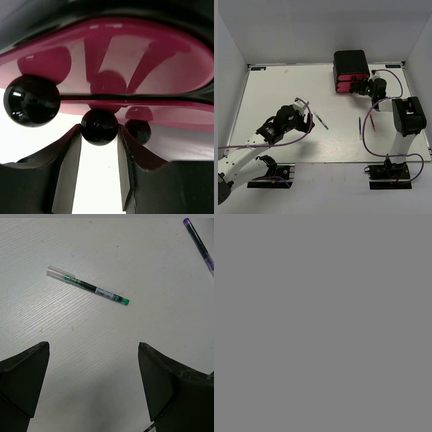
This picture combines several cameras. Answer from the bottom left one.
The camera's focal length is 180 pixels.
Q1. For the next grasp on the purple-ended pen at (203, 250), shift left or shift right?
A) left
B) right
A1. B

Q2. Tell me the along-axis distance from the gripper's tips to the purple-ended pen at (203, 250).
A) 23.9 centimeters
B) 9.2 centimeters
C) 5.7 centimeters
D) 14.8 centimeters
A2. A

